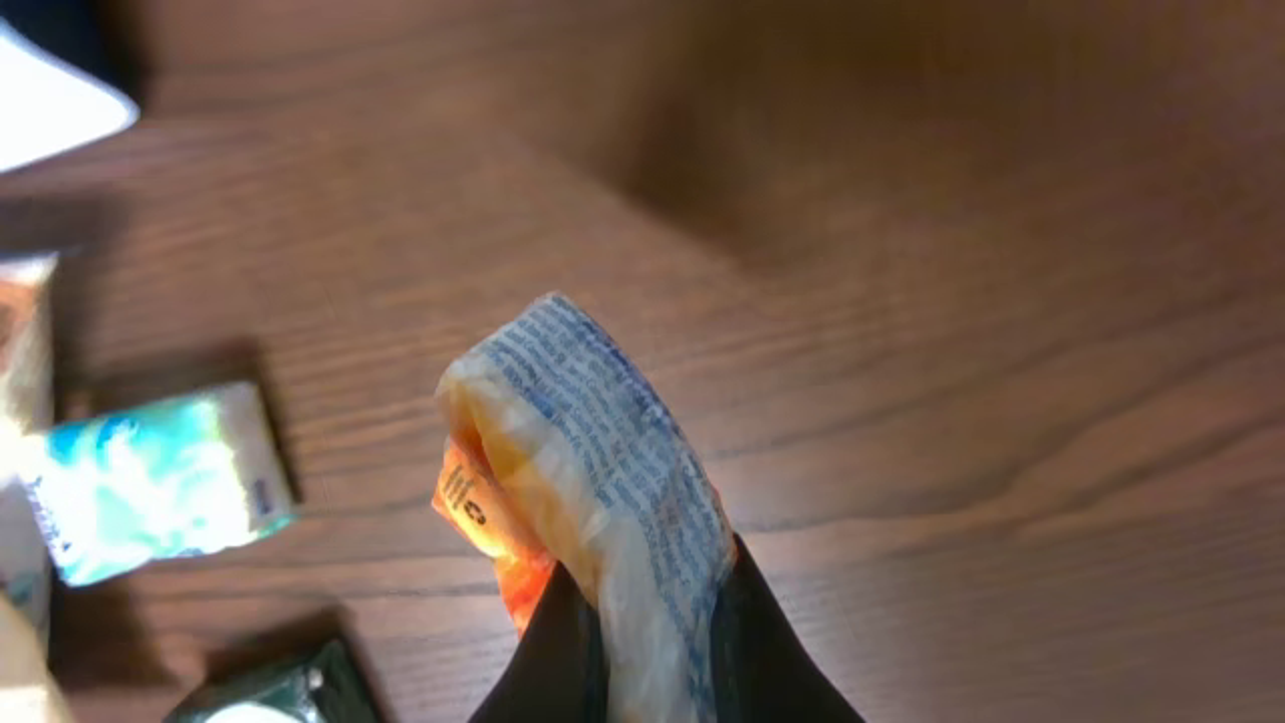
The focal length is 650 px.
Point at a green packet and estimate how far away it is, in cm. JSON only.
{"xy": [153, 480], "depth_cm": 21.3}
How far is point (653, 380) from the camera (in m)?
0.223
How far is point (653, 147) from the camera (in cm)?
21.4
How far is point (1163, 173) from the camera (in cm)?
20.1
